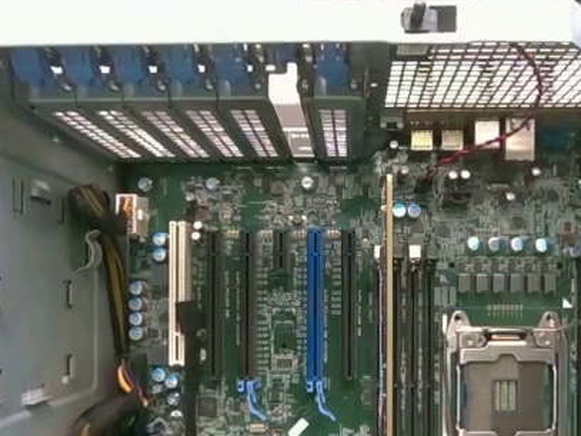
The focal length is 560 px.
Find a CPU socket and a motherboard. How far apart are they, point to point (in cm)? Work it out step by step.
CPU socket: at (506, 383), depth ~ 34.2 cm
Motherboard: at (510, 293), depth ~ 34.4 cm
Gap in the image plane ~ 5.5 cm
Depth gap = 34.4 - 34.2 = 0.2 cm
Total distance = sqrt(gap in the image plane**2 + depth gap**2) = sqrt(5.5**2 + 0.2**2) = 5.5 cm
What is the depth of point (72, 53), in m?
0.220
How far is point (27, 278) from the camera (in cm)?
25.3
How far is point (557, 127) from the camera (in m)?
0.333
